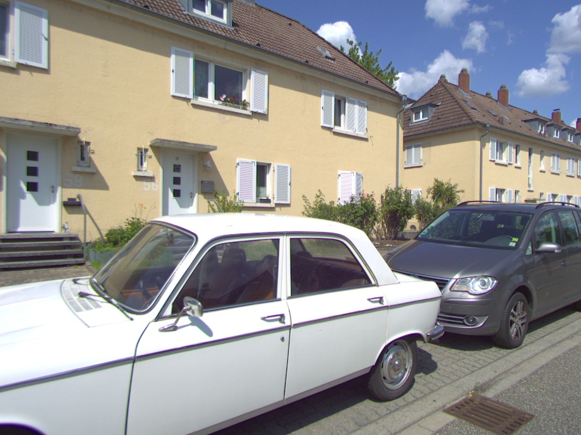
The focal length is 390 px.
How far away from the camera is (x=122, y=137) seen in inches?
405

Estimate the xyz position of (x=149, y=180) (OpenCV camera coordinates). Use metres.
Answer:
(-3.83, -0.97, 10.71)

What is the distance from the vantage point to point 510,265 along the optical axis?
13.5 feet

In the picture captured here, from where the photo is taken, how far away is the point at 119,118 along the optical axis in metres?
10.2

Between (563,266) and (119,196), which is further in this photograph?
(119,196)

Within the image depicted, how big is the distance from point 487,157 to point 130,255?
23.3 metres

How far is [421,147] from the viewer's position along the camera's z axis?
24621 millimetres

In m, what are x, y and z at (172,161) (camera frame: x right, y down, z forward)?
(-3.38, -1.55, 11.27)

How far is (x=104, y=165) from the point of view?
395 inches

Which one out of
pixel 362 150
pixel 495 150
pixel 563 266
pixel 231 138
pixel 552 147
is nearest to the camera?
pixel 563 266

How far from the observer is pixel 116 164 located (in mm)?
10208

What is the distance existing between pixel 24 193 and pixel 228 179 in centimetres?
512

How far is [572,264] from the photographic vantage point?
5107 millimetres

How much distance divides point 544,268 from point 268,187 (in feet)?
31.5

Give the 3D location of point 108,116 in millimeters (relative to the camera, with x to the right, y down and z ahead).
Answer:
(-4640, -2489, 10094)

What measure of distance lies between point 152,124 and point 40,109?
251cm

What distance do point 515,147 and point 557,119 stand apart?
53.2 feet

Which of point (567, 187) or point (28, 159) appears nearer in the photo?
point (28, 159)

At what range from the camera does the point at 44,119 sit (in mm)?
9267

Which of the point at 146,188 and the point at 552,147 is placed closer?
the point at 146,188

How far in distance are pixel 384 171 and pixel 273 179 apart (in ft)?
19.0

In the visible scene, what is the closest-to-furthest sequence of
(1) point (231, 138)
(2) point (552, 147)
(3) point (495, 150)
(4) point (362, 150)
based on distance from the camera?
(1) point (231, 138) → (4) point (362, 150) → (3) point (495, 150) → (2) point (552, 147)

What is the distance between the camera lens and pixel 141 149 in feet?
35.2
